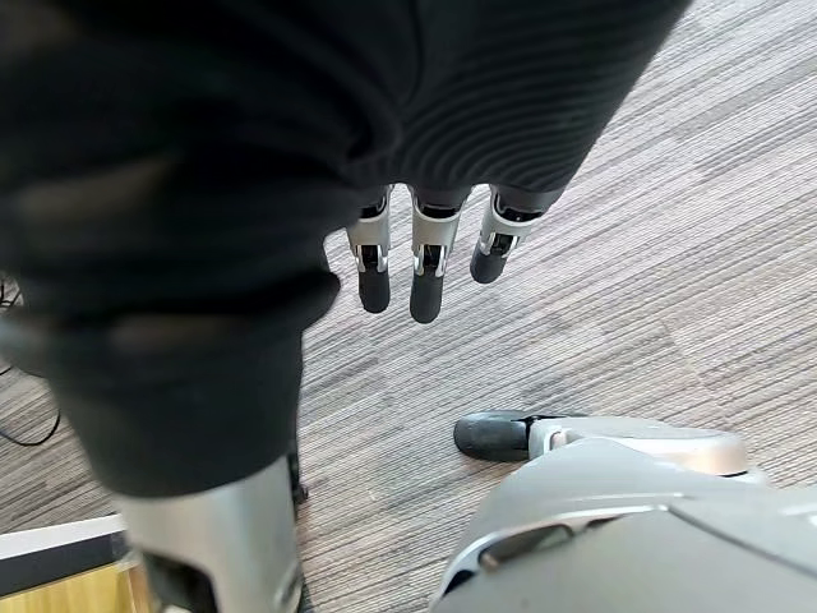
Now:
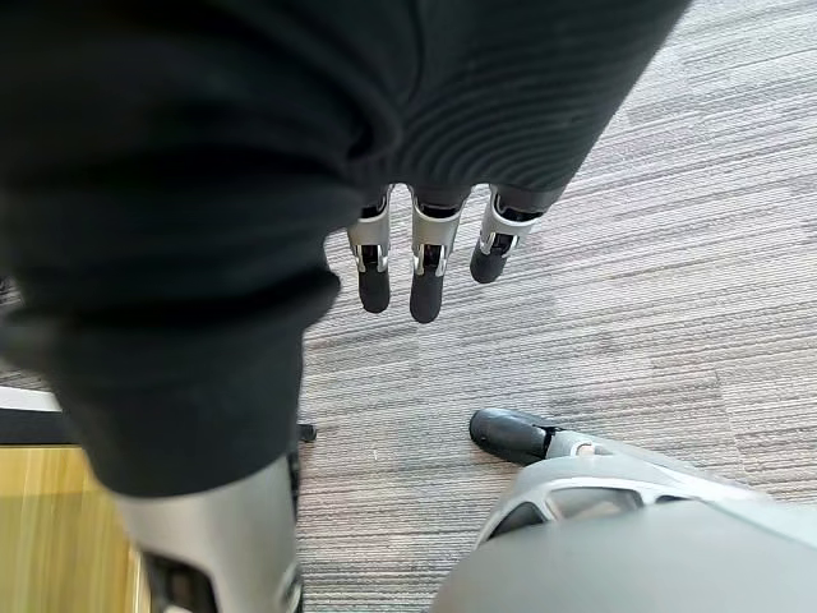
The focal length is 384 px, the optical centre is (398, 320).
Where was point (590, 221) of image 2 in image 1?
hidden
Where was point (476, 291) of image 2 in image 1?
hidden
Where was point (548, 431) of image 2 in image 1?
[527, 421]
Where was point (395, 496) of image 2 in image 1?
[402, 531]
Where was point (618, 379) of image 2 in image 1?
[577, 353]
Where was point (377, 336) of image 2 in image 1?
[341, 377]
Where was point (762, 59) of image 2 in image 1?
hidden
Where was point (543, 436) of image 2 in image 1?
[523, 428]
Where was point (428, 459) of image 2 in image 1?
[424, 483]
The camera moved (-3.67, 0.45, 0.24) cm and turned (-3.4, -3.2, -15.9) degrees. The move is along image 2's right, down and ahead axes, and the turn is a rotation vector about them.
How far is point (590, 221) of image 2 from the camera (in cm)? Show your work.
In image 1: hidden, so can't triangulate
Estimated depth: about 55.8 cm
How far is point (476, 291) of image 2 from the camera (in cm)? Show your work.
In image 1: hidden, so can't triangulate
Estimated depth: about 58.5 cm
